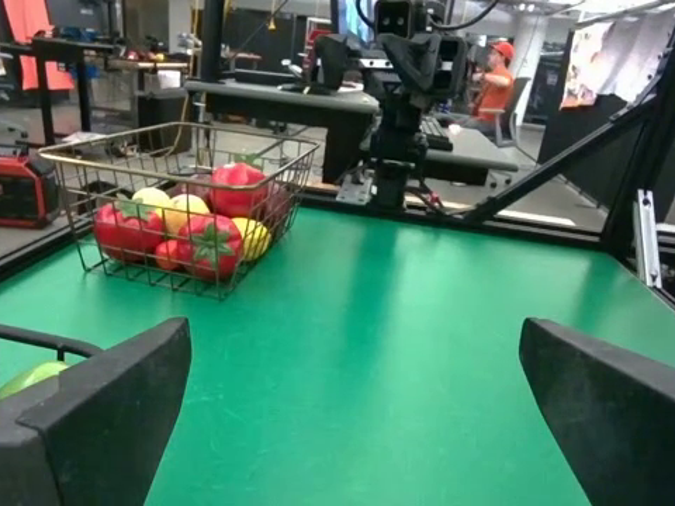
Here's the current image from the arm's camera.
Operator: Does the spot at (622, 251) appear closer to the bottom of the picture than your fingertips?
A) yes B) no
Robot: B
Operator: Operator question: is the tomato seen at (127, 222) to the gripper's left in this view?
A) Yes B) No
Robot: A
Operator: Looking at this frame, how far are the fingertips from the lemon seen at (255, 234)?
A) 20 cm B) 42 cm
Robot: B
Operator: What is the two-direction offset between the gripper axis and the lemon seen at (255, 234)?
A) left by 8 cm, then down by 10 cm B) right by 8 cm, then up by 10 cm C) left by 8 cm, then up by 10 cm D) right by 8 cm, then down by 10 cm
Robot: A
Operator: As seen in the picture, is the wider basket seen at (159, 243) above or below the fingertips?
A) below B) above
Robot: B
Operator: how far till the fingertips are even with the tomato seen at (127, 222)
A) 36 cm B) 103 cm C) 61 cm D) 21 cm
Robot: A
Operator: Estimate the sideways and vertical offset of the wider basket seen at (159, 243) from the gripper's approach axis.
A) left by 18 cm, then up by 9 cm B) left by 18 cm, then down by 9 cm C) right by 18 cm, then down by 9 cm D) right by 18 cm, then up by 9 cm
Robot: B
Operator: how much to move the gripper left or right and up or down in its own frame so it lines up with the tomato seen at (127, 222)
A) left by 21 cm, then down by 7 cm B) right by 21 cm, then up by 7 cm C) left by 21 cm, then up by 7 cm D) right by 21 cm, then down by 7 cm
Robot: A
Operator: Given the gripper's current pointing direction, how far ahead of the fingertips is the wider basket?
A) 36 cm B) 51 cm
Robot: A
